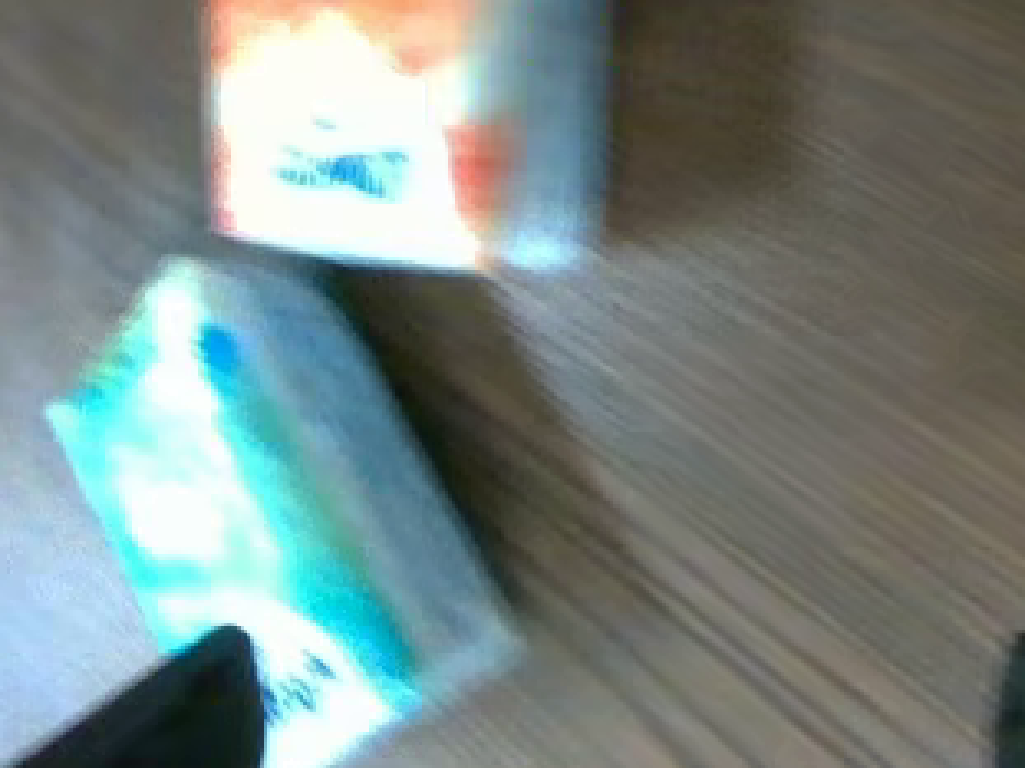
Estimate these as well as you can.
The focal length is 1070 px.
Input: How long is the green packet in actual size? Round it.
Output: 3 inches
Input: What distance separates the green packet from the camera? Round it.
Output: 6 inches
